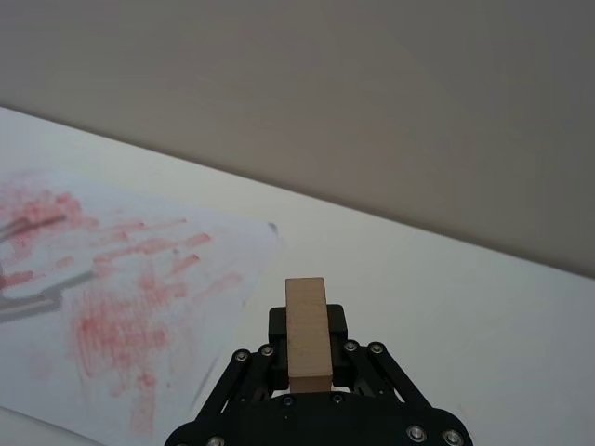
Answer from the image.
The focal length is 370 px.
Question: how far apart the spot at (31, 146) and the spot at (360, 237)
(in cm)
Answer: 39.4 centimetres

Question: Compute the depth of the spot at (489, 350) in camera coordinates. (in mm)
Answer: 265 millimetres

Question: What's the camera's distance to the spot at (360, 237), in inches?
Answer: 13.6 inches

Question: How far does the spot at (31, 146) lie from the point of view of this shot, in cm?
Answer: 42.6 centimetres

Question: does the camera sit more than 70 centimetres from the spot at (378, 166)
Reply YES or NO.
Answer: NO

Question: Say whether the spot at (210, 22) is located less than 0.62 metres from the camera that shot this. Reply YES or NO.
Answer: YES

